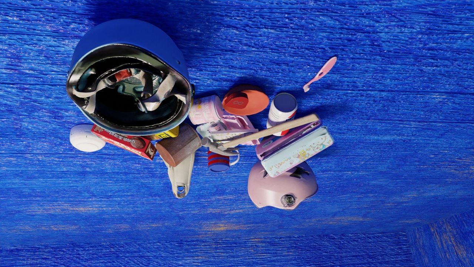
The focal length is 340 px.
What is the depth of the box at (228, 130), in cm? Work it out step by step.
Opposite edges: (199, 125), (257, 131)
Actual span across the view: about 18.0 cm
Span in the image = sqrt((257 - 199)^2 + (131 - 125)^2) = 58 px
Distance from the camera = focal length * actual span / span in the image = 340 * 18.0 / 58 = 105.5 cm
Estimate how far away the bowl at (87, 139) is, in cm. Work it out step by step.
Opposite edges: (70, 142), (105, 142)
Actual span across the view: about 10.6 cm
Span in the image = 105 - 70 = 35 px
Distance from the camera = focal length * actual span / span in the image = 340 * 10.6 / 35 = 103.0 cm
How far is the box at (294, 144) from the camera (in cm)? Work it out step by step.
Opposite edges: (261, 163), (326, 126)
Actual span across the view: about 22.0 cm
Span in the image = sqrt((326 - 261)^2 + (163 - 126)^2) = 75 px
Distance from the camera = focal length * actual span / span in the image = 340 * 22.0 / 75 = 99.7 cm
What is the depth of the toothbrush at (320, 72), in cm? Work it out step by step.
Opposite edges: (337, 57), (304, 91)
Actual span across the view: about 11.6 cm
Span in the image = sqrt((337 - 304)^2 + (91 - 57)^2) = 47 px
Distance from the camera = focal length * actual span / span in the image = 340 * 11.6 / 47 = 83.9 cm
